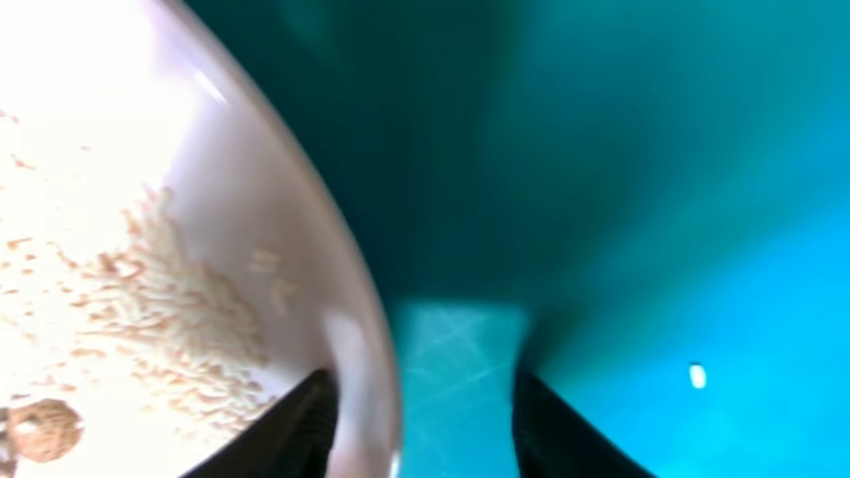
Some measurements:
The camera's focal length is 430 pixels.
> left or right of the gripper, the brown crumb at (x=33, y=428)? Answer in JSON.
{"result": "left"}
